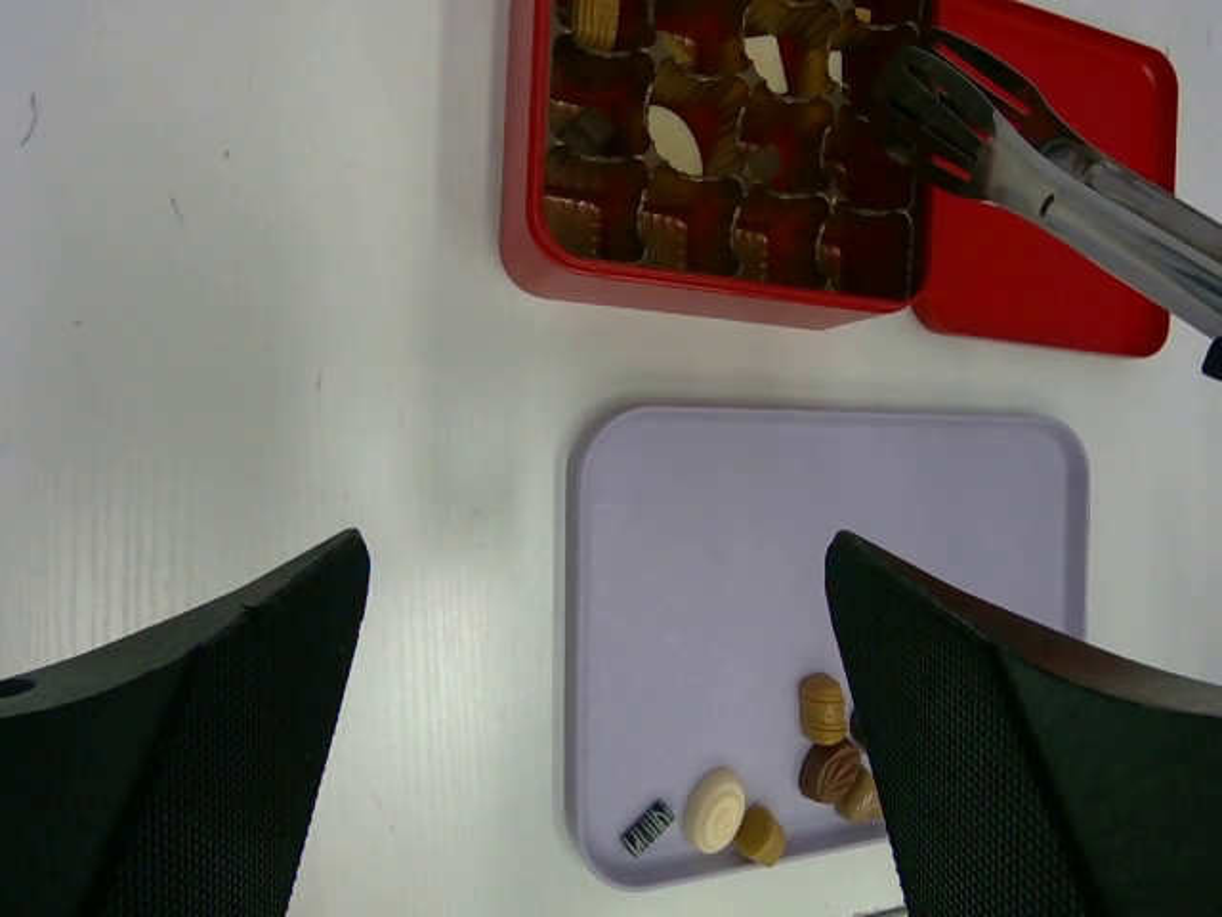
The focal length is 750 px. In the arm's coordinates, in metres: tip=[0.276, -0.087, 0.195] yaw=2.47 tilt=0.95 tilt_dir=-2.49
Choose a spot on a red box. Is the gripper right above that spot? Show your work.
Red box: at (1003, 281)
Spot straight below the gripper: (460, 518)
Error right in the image ≈ 0.298 m
Error up in the image ≈ 0.127 m
Image right, in the arm's axes = (cos(yaw), sin(yaw)) = (cos(2.47), sin(2.47)) = (-0.783, 0.622)
Image up, in the arm's axes = (-sin(yaw), cos(yaw)) = (-0.622, -0.783)
Move = error right · image right + error up · image up = 0.298 · (-0.783, 0.622) + 0.127 · (-0.622, -0.783) = (-0.312, 0.086) m
Target = tip + move = (0.276, -0.087) + (-0.312, 0.086) = (-0.036, -0.001) m
Length of the move = √((-0.312)² + 0.086²) = 0.324 m
Lined up (within 0.02 m)? 0.324 ≥ 0.02, so no
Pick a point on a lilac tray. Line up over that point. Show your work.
Lilac tray: at (707, 511)
Spot straight below the gripper: (460, 518)
Error right in the image ≈ 0.116 m
Error up in the image ≈ 0.002 m
Image right, in the arm's axes = (cos(yaw), sin(yaw)) = (cos(2.47), sin(2.47)) = (-0.783, 0.622)
Image up, in the arm's axes = (-sin(yaw), cos(yaw)) = (-0.622, -0.783)
Move = error right · image right + error up · image up = 0.116 · (-0.783, 0.622) + 0.002 · (-0.622, -0.783) = (-0.092, 0.071) m
Target = tip + move = (0.276, -0.087) + (-0.092, 0.071) = (0.184, -0.016) m
Length of the move = √((-0.092)² + 0.071²) = 0.116 m
Lined up to begin with (within 0.02 m)? 0.116 ≥ 0.02, so no
